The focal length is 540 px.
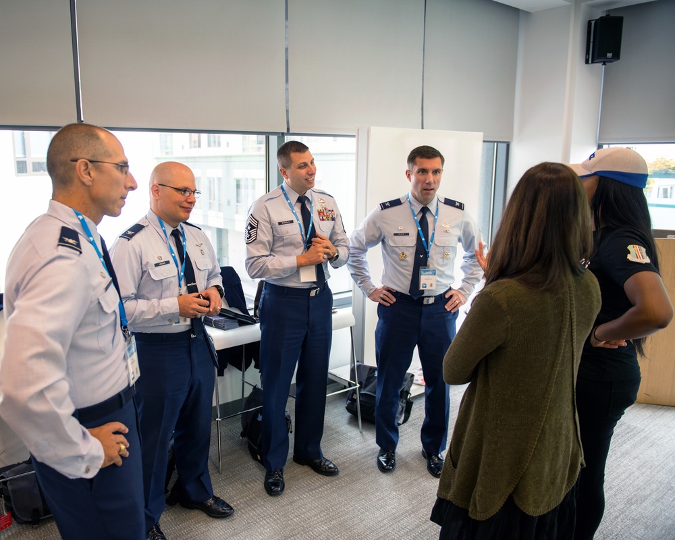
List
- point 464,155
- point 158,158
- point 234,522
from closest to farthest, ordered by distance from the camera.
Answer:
point 234,522 → point 158,158 → point 464,155

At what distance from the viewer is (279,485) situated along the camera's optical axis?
2.84 meters

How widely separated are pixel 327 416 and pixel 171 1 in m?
2.78

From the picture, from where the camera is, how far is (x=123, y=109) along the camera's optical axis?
9.48ft

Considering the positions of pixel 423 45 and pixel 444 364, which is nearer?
pixel 444 364

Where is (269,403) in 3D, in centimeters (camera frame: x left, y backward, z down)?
(37, -289, 72)

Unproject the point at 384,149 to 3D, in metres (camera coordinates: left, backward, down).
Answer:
(-0.32, -3.66, -0.82)

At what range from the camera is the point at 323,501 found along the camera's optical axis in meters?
2.78

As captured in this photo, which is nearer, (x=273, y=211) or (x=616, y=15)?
(x=273, y=211)

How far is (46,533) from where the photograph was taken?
250cm

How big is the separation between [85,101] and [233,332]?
1460mm

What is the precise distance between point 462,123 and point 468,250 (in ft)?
6.19

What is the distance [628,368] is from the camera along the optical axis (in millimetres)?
1842

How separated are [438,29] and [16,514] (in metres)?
4.34

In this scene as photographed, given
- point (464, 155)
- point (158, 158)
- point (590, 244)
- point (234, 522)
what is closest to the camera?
point (590, 244)

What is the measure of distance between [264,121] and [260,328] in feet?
4.49

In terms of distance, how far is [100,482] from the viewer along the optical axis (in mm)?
1479

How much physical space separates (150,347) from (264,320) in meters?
0.73

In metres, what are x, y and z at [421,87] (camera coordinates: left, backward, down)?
(-0.68, -4.35, -1.48)

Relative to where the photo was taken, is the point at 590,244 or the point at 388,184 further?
the point at 388,184

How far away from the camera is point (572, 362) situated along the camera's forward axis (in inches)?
58.3

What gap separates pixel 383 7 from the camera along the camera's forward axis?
13.0 ft

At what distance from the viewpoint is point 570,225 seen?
1.40 meters
